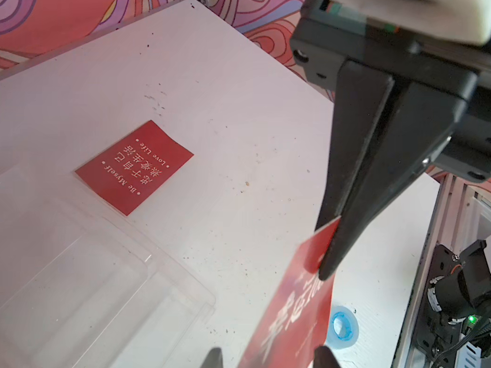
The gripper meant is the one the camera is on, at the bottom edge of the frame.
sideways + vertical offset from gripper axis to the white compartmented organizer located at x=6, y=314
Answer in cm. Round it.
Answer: 28 left, then 18 down
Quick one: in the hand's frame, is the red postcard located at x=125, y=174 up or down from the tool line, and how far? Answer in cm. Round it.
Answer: 11 down
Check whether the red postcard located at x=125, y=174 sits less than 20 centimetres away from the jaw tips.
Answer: no
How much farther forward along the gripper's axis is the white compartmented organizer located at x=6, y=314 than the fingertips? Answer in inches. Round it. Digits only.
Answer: 7
